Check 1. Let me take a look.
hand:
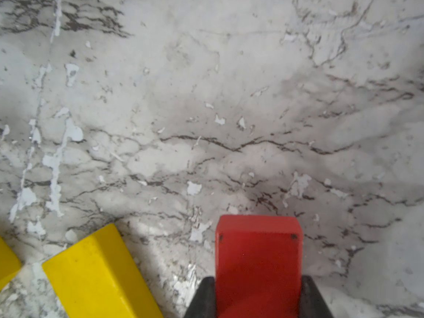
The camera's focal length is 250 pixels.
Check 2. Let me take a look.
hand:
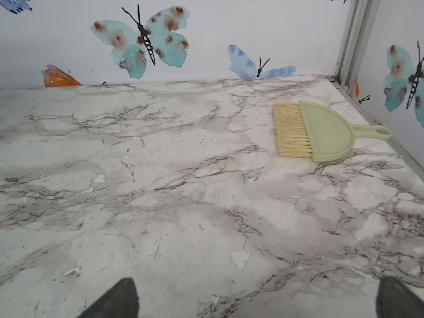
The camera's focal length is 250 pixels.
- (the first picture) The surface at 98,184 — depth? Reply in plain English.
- Looks like 0.129 metres.
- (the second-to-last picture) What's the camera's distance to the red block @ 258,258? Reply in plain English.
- 0.078 metres, roughly.
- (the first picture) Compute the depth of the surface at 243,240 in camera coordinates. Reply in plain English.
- It's roughly 0.078 metres from the lens.
